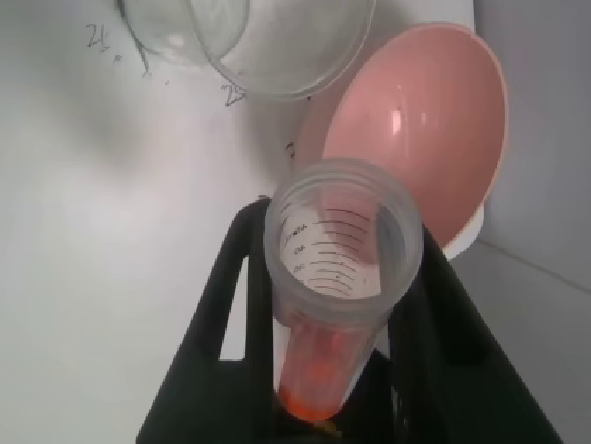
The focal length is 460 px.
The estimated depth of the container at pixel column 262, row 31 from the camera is 11 in.
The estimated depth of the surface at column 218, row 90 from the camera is 11 in.
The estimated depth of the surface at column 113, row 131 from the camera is 10 in.
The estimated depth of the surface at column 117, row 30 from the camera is 9 in.
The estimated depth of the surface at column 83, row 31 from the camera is 9 in.
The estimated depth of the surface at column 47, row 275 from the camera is 10 in.
